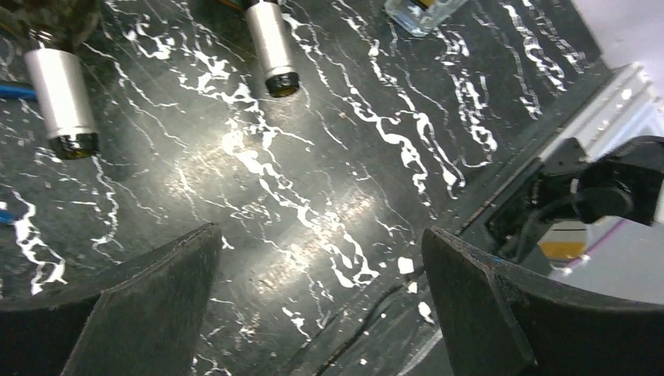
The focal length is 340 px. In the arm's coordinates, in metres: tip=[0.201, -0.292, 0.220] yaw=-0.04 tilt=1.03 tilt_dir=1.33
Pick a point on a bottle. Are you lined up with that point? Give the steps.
Bottle: at (413, 19)
Going straight down, the gripper lands at: (257, 232)
Error right in the picture ≈ 0.179 m
Error up in the picture ≈ 0.259 m
Picture right, in the arm's axes = (cos(yaw), sin(yaw)) = (cos(-0.04), sin(-0.04)) = (0.999, -0.040)
Picture up, in the arm's axes = (-sin(yaw), cos(yaw)) = (0.040, 0.999)
Move = error right × picture right + error up × picture up = 0.179 × (0.999, -0.040) + 0.259 × (0.040, 0.999) = (0.189, 0.252) m
Goal = tip + move = (0.201, -0.292) + (0.189, 0.252) = (0.390, -0.040) m
Distance to move = √(0.189² + 0.252²) = 0.315 m
Lined up (within 0.02 m)? 0.315 ≥ 0.02, so no
